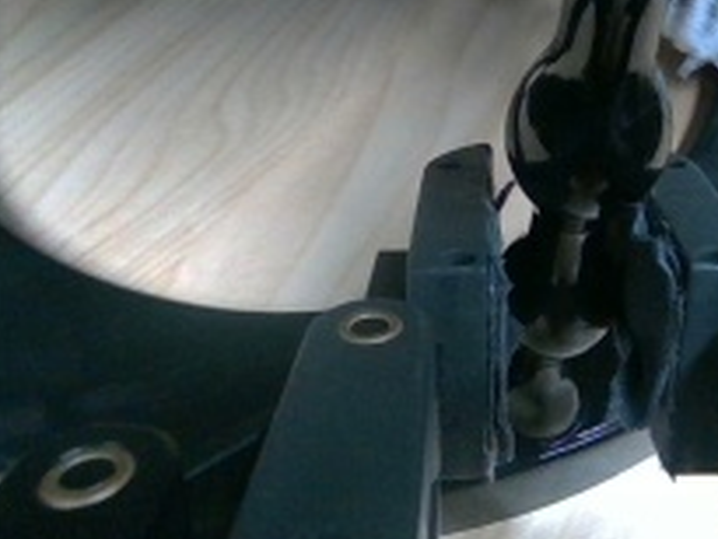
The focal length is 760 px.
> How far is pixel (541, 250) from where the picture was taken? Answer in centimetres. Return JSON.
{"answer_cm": 9.1}
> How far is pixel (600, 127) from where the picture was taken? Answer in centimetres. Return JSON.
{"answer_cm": 8.0}
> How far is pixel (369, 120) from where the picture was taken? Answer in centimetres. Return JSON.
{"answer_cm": 18.8}
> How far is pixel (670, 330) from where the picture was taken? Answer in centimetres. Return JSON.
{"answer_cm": 7.6}
